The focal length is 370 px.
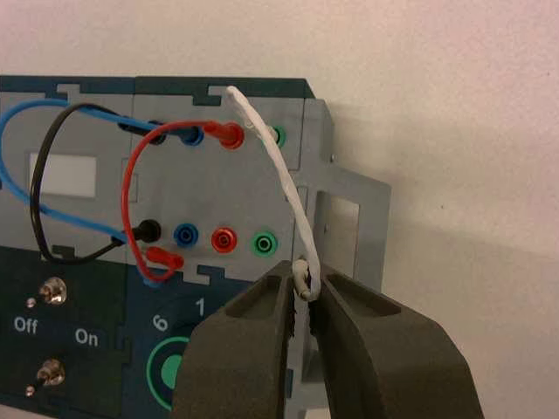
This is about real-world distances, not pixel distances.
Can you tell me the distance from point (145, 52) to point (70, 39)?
0.246 ft

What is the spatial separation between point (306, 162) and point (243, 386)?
13.7 cm

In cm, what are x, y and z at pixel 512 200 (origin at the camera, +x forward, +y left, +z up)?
(24.9, -15.6, 0.6)

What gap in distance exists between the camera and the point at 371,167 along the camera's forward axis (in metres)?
0.266

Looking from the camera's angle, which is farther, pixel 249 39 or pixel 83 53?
pixel 83 53

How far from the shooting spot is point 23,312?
23.7 cm

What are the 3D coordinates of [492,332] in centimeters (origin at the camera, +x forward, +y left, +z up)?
(25.5, -14.7, -8.5)

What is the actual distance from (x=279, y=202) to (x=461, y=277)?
15.0 cm

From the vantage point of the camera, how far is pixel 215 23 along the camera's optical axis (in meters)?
0.287

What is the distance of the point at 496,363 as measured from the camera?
0.837 feet

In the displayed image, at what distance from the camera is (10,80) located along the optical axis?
229 millimetres

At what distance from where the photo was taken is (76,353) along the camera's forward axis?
230 mm

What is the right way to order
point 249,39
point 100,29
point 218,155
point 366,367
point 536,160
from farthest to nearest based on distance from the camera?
point 100,29
point 249,39
point 536,160
point 218,155
point 366,367

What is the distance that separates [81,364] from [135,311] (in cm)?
5.5

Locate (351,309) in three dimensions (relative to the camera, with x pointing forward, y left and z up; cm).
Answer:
(9.3, -1.8, -2.5)

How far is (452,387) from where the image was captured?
0.226 feet

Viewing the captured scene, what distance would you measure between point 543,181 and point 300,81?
7.04 inches

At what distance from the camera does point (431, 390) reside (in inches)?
2.71

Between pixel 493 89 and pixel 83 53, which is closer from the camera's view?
pixel 493 89

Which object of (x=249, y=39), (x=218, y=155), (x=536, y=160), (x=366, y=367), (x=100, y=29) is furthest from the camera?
(x=100, y=29)

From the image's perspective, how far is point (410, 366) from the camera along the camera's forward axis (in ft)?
0.229

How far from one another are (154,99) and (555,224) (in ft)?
0.868

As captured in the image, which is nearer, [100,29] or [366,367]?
[366,367]
